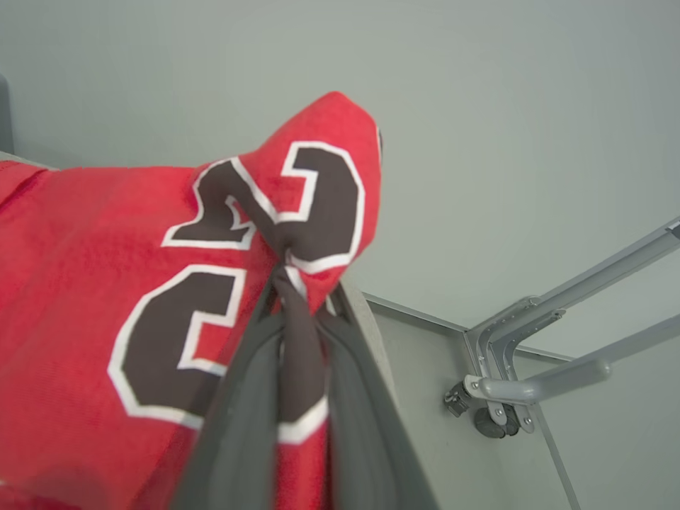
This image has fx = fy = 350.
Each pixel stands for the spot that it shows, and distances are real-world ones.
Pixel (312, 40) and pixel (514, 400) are 28.0 inches apart.
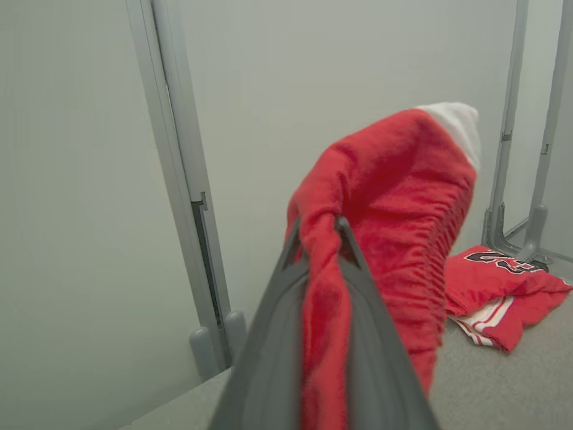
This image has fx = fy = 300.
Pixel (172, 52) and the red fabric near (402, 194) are 18.3 inches apart.
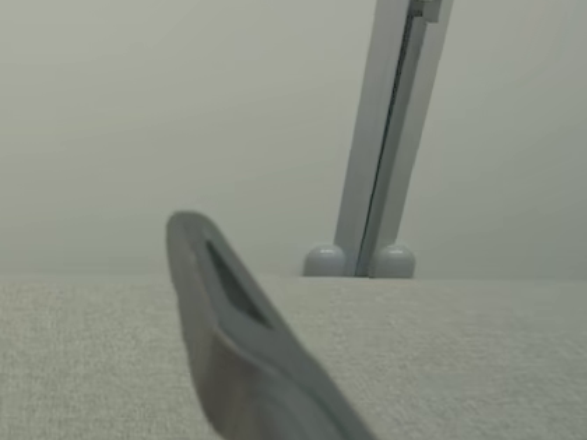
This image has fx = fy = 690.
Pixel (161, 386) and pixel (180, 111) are 15.1 inches apart.
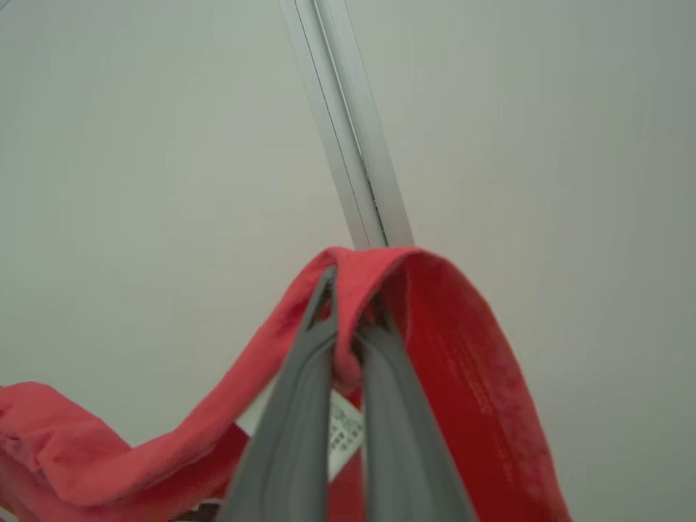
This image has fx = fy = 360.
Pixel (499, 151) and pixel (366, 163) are 5.5 inches apart.
